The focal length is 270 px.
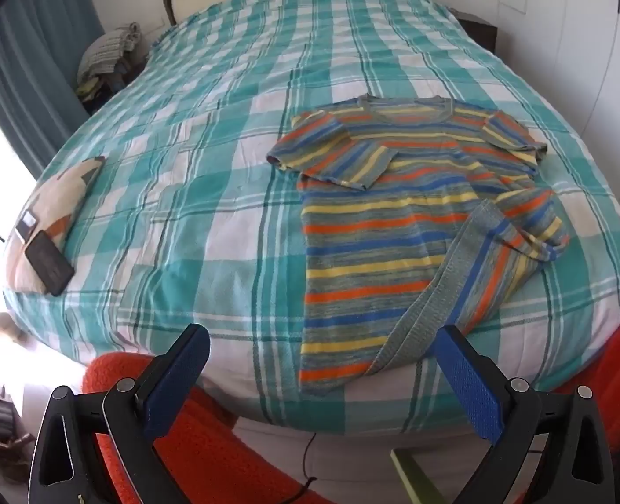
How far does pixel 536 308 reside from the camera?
0.22 meters

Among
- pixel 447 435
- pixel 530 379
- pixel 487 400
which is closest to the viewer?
pixel 487 400

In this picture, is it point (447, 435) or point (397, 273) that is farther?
point (447, 435)

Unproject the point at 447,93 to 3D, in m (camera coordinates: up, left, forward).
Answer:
(0.322, -0.277, 0.431)

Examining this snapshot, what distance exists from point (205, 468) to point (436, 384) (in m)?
0.24

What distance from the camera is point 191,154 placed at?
454 mm

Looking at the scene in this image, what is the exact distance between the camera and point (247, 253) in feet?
1.05

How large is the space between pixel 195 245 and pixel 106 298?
0.17m

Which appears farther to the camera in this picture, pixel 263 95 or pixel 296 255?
pixel 263 95

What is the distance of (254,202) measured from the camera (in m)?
0.36

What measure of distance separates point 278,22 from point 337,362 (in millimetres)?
1440

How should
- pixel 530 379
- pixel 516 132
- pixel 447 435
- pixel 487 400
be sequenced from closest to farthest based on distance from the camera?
pixel 487 400
pixel 530 379
pixel 516 132
pixel 447 435

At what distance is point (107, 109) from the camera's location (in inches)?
34.97

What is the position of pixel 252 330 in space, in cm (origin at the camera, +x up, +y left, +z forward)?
(-8.4, 6.2, 27.9)

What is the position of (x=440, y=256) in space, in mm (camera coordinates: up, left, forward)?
(-5, -140, 268)

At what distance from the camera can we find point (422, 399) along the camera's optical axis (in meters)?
0.25

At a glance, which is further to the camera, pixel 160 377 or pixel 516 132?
pixel 516 132

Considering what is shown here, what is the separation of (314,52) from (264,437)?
1.11 m

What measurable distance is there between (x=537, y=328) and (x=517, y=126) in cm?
35.0

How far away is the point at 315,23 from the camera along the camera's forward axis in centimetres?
90.0

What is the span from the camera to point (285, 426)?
0.968 ft

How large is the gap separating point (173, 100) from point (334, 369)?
831 mm

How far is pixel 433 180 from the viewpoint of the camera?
0.32 meters
